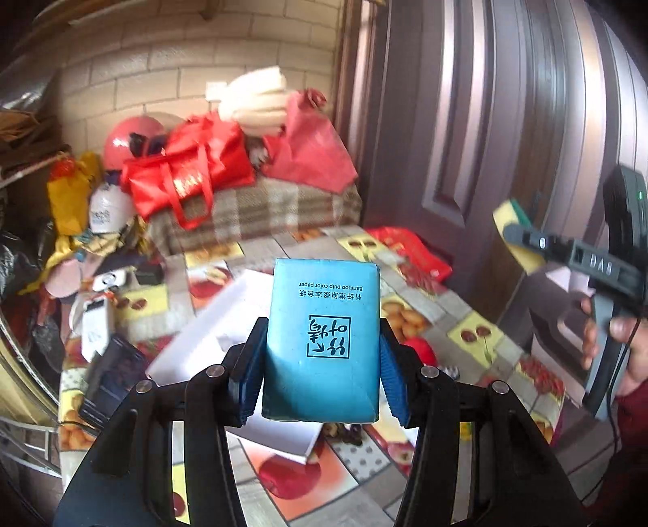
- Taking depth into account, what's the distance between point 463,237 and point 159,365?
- 0.900 metres
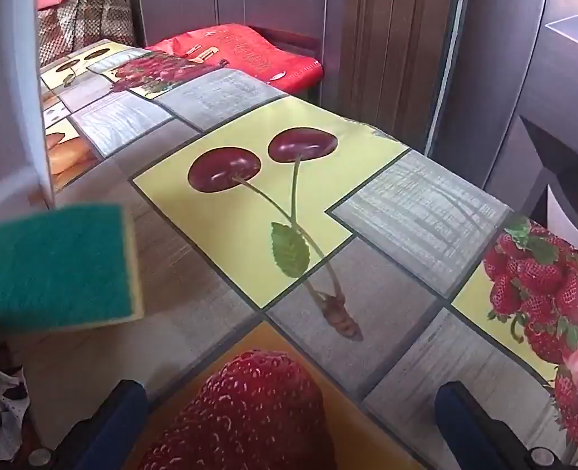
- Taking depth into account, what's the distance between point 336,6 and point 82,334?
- 0.521 metres
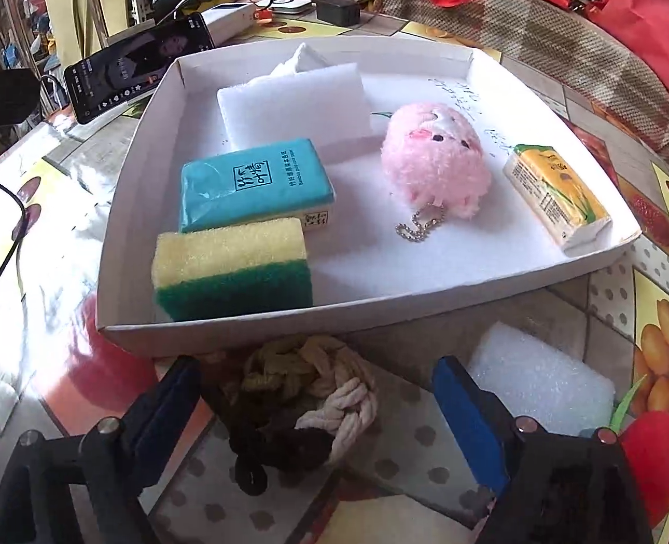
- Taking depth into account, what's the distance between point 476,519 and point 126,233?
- 0.208 metres
